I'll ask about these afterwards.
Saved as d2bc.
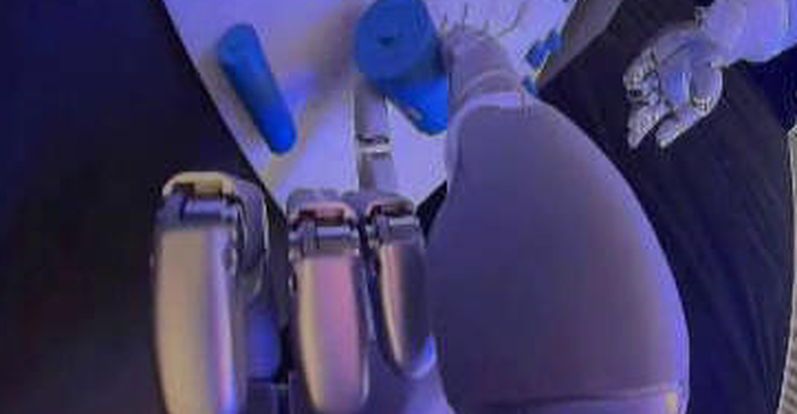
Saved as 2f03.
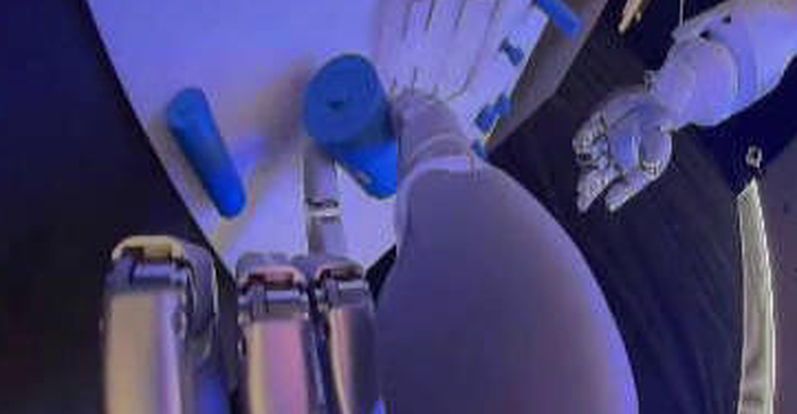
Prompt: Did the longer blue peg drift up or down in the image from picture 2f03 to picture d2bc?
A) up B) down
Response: A

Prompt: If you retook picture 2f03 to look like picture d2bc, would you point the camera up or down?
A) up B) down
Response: B

